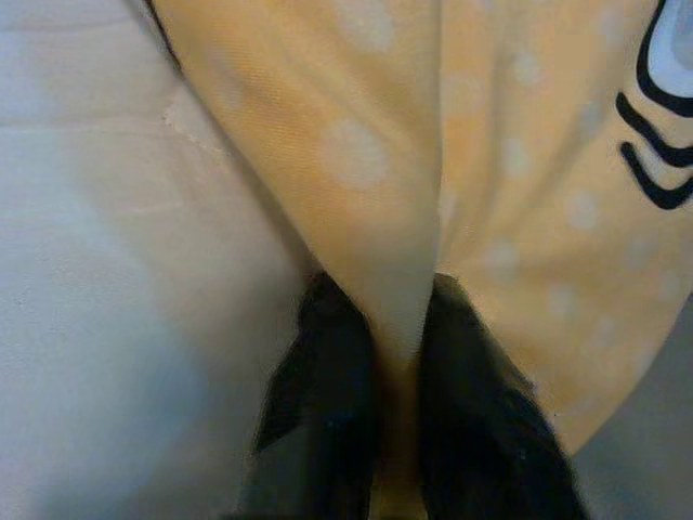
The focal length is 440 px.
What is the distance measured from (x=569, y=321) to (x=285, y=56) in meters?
0.097

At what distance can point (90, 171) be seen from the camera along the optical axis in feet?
0.261

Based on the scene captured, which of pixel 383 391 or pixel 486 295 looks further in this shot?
pixel 486 295

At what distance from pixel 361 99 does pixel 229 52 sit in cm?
2.1

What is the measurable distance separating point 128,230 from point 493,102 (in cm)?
8.2

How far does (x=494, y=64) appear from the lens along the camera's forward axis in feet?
0.326

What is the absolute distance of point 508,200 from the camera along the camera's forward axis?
105 millimetres

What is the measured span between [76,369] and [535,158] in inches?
4.27

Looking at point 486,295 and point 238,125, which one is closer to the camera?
point 238,125

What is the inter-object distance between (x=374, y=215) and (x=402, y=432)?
0.117ft

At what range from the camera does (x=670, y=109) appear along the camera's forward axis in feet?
0.429

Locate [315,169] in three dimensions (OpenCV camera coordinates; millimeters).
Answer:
(-5, -14, 67)

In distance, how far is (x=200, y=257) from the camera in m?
0.084

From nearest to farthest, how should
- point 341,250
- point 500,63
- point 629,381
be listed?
1. point 341,250
2. point 500,63
3. point 629,381

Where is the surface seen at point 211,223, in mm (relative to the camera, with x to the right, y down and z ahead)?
(-26, -7, 84)

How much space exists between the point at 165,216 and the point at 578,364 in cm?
11.1

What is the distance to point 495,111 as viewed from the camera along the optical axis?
101mm

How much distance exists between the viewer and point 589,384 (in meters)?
0.123

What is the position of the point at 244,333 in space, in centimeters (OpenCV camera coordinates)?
(-2.1, 1.5, 8.7)

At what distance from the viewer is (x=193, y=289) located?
0.083 meters

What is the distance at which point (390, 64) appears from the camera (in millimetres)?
69

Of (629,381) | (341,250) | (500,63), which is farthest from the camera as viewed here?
(629,381)
